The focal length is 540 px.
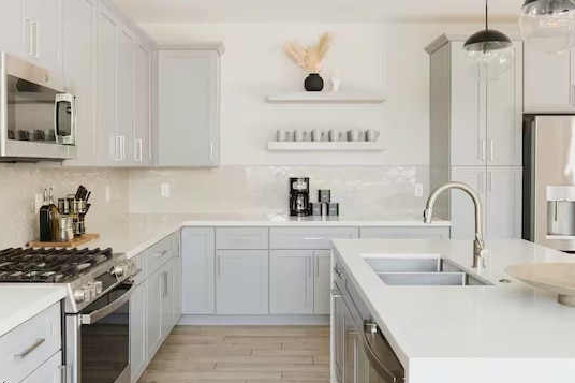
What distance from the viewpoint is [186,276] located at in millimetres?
4429

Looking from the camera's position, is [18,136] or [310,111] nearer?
[18,136]

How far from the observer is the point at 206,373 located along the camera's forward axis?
3486 millimetres

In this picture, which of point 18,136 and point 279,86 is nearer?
point 18,136

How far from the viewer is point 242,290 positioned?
4.46 meters

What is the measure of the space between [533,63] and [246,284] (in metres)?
2.97

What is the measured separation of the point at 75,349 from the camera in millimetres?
2045

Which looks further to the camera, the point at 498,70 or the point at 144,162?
the point at 144,162

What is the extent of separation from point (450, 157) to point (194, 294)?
238 cm

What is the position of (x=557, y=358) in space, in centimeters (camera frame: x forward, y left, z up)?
(127, -62, -38)

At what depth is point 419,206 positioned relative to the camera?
5027 mm

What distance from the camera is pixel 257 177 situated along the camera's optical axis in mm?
5025

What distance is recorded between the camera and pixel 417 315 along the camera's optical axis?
62.8 inches

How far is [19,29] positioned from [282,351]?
272 centimetres

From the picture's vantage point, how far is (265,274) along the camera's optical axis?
445cm

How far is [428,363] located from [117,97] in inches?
118

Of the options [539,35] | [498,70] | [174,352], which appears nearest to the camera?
[539,35]

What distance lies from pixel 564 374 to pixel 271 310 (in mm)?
3349

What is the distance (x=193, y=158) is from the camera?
4678mm

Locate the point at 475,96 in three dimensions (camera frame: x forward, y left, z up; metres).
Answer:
(4.43, -1.53, 0.78)

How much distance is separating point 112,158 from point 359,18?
2.56m

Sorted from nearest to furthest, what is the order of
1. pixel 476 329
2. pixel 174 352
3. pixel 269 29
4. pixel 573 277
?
1. pixel 476 329
2. pixel 573 277
3. pixel 174 352
4. pixel 269 29

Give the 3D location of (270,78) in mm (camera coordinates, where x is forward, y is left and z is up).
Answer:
(4984, 154, 1041)
